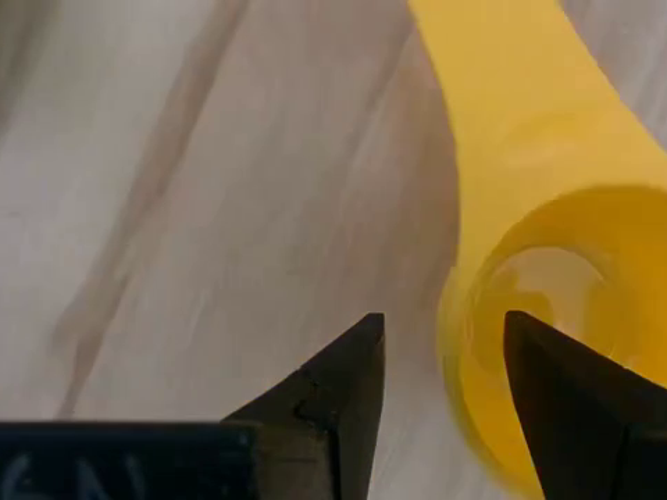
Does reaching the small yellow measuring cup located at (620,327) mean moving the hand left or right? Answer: Right for the small yellow measuring cup located at (620,327).
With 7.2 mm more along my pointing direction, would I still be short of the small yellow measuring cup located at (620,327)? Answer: Yep
